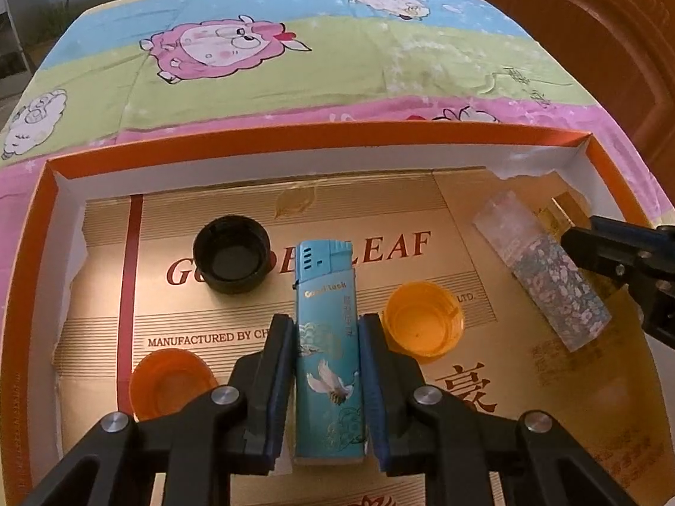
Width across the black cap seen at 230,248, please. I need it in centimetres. 2.9 centimetres
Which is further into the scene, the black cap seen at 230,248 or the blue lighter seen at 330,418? the black cap
